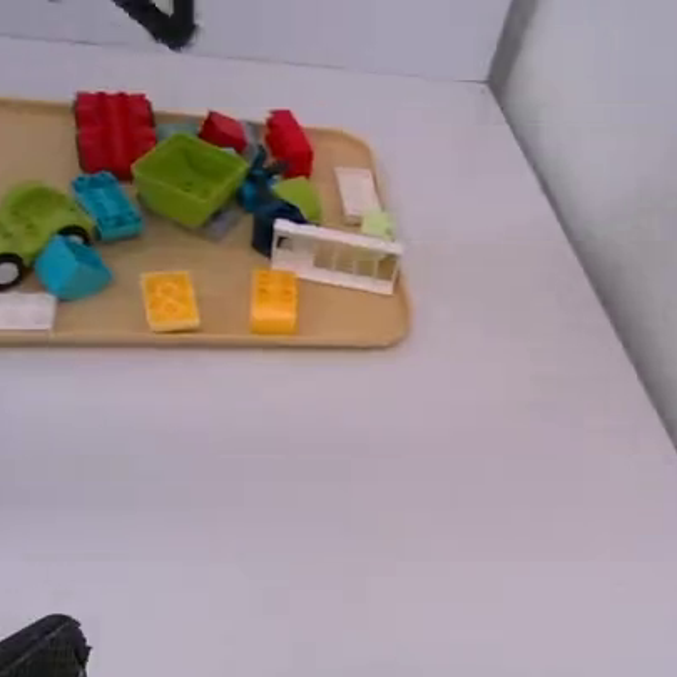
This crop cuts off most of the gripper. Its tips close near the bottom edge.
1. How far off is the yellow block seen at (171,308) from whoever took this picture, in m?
0.437 m
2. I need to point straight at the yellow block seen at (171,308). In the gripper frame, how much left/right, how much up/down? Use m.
left 0.154 m / down 0.058 m
